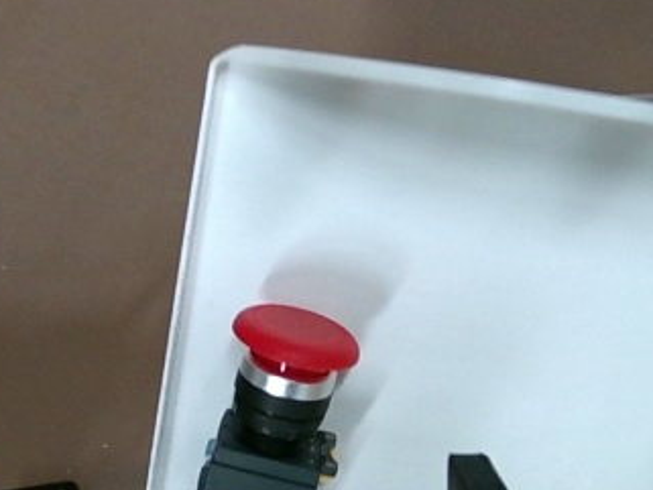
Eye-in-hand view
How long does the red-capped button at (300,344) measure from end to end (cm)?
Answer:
3.8 centimetres
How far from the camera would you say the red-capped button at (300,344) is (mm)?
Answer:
232 millimetres
